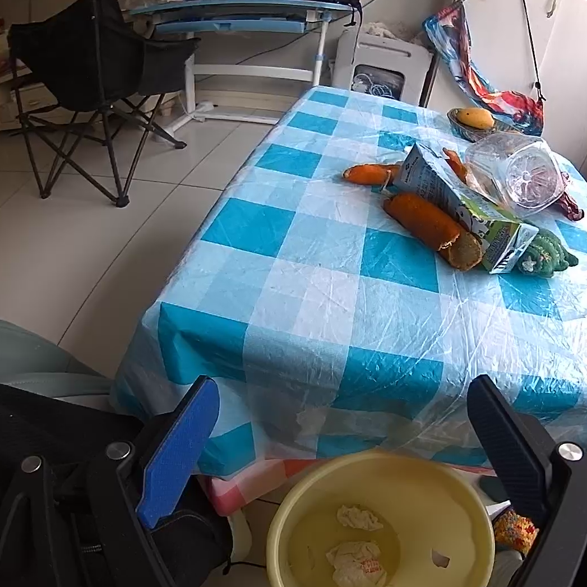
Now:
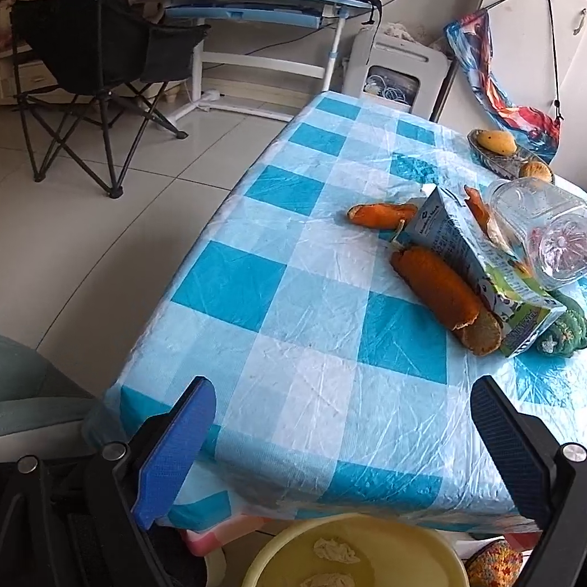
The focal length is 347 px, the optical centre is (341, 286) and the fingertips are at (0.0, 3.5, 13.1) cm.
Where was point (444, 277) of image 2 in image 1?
[428, 211]
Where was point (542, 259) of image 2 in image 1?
[510, 190]
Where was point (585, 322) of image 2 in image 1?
[561, 247]
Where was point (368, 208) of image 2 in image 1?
[360, 168]
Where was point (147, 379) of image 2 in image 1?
[184, 295]
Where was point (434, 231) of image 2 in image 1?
[416, 178]
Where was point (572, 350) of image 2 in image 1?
[551, 270]
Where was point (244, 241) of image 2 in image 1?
[258, 197]
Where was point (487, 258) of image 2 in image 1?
[462, 192]
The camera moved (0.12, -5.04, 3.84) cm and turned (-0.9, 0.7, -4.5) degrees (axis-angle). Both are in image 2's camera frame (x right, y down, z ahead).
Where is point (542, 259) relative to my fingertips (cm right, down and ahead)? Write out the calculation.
Match in image 1: (510, 190)
Lens distortion: too large to triangulate
Depth ≈ 19.8 cm
Right of the camera ≈ 13.1 cm
Down from the camera ≈ -1.8 cm
From the fingertips = (right, down, depth) - fingertips = (13.1, -1.8, 19.8) - (0.0, 3.5, 13.1) = (13.1, -5.3, 6.7) cm
Between the fingers? no
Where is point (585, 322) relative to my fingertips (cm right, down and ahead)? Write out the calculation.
Match in image 1: (561, 247)
Lens distortion: too large to triangulate
Depth ≈ 21.8 cm
Right of the camera ≈ 18.8 cm
Down from the camera ≈ 2.7 cm
From the fingertips = (right, down, depth) - fingertips = (18.8, 2.7, 21.8) - (0.0, 3.5, 13.1) = (18.8, -0.8, 8.7) cm
Between the fingers? no
